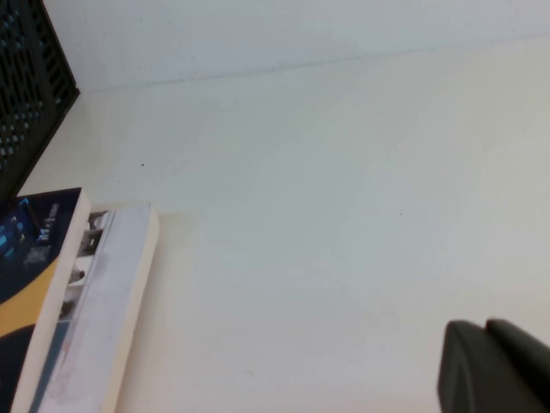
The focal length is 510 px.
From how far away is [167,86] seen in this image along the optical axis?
58.7cm

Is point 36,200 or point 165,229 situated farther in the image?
point 165,229

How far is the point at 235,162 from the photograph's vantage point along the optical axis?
1.476ft

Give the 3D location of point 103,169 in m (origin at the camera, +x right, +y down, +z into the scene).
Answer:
(-0.151, -0.046, 0.469)

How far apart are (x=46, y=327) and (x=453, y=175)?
0.974 feet

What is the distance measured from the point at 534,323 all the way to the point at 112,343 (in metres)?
0.23

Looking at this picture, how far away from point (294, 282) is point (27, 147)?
0.995ft

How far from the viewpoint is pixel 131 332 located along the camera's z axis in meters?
0.30

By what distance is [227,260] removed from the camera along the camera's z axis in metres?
0.36

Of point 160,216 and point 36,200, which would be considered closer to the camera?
point 36,200

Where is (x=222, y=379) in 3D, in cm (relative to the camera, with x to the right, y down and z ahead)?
(-2.7, 8.8, 28.6)

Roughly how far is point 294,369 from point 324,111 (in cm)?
28.3

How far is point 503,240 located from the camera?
1.098 feet

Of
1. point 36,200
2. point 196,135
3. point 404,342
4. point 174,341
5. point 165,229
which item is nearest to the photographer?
point 404,342

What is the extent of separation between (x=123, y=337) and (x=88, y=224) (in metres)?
0.11

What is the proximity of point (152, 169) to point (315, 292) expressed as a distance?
210 millimetres

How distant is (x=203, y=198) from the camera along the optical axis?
1.365 feet

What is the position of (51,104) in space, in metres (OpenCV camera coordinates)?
(-0.224, -0.119, 0.534)

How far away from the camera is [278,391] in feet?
0.90

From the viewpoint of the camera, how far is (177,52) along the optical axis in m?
0.57

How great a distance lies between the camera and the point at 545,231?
0.34m

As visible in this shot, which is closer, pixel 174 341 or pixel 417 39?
pixel 174 341

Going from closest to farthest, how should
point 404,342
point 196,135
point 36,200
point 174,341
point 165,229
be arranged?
point 404,342 → point 174,341 → point 36,200 → point 165,229 → point 196,135
